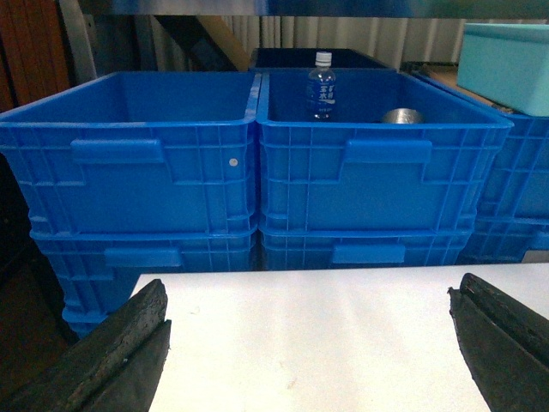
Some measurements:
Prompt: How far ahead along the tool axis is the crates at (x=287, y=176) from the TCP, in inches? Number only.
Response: 12.9

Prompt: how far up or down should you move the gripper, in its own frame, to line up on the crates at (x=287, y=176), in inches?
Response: down: 4.4

